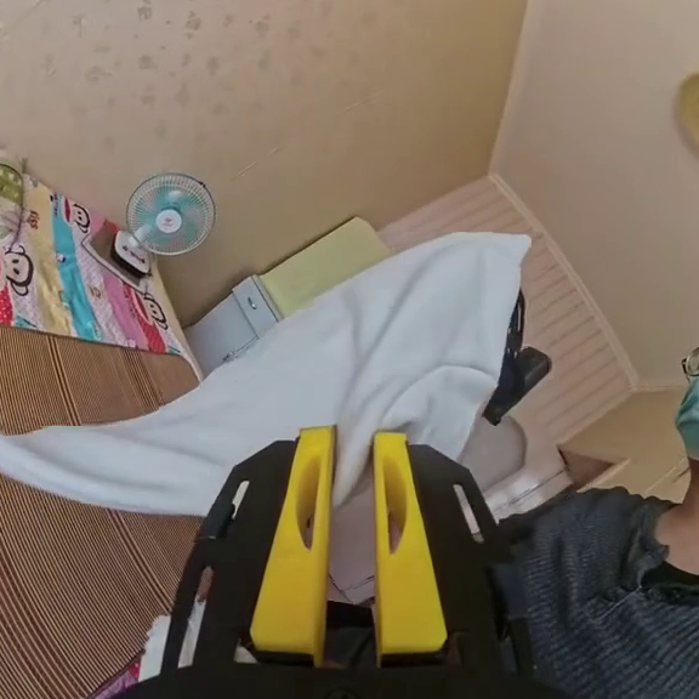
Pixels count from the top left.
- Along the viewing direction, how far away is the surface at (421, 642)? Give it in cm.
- approx. 4.9 centimeters
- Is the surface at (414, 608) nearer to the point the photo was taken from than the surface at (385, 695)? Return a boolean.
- false
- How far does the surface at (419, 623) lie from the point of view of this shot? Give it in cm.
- approx. 5.3 centimeters
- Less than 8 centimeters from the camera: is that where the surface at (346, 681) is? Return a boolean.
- true
